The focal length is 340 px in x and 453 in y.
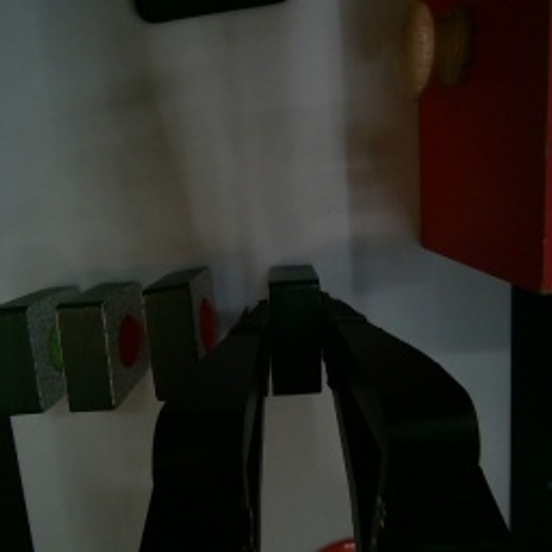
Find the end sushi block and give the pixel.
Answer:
(294,298)

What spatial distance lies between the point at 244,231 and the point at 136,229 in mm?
58

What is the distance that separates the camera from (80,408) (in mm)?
149

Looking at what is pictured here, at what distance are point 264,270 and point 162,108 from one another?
0.268 ft

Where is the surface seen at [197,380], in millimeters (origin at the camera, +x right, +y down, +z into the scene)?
(-21, 20, 86)

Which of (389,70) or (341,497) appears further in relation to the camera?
(341,497)

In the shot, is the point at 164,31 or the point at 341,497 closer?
the point at 164,31

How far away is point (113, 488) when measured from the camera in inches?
7.87

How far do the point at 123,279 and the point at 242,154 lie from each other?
83mm

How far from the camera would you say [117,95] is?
0.569 ft

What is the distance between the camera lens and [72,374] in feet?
0.49

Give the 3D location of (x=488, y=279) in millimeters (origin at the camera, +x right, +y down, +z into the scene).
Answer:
(111, 1, 176)

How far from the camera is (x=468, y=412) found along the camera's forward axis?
72 mm

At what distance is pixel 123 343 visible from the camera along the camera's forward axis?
159 millimetres

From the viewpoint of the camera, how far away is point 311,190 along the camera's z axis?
17.5cm

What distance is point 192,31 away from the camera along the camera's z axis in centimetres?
16.8

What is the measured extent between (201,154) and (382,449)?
14.0 centimetres
